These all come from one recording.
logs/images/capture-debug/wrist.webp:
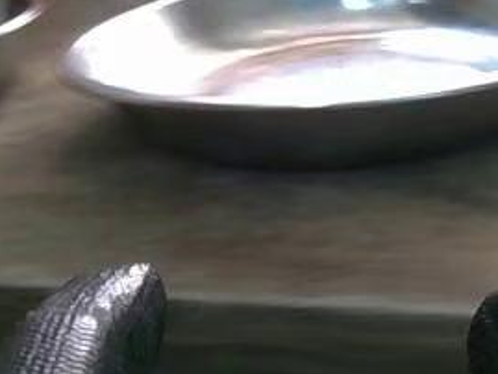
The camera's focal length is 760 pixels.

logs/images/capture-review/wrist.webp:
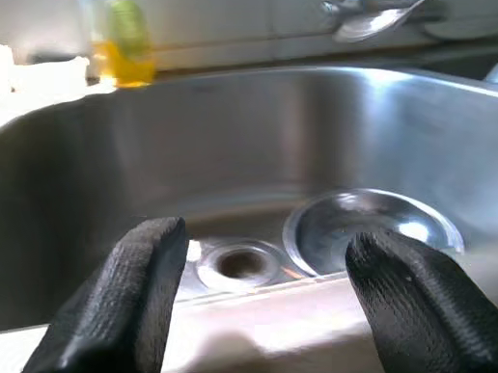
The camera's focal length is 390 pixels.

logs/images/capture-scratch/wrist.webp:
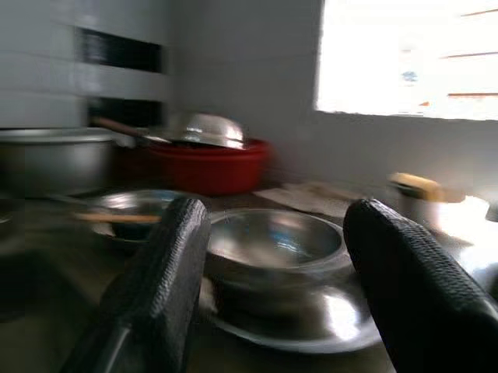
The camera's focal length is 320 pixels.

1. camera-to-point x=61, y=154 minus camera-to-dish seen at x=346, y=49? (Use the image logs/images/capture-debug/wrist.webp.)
-63 mm
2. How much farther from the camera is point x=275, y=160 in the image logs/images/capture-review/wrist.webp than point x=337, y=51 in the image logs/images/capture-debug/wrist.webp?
255 mm
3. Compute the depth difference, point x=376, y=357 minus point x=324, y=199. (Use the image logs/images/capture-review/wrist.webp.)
-360 mm
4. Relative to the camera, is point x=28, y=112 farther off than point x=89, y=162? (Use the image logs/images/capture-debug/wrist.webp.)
Yes
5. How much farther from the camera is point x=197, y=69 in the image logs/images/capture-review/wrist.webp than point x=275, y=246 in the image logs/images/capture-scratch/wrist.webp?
243 mm
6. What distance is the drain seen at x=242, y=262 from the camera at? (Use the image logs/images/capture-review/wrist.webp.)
494 mm
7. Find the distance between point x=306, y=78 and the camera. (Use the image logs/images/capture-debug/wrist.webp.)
284 mm
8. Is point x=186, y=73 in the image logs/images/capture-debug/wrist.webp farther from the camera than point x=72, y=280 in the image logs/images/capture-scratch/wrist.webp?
No
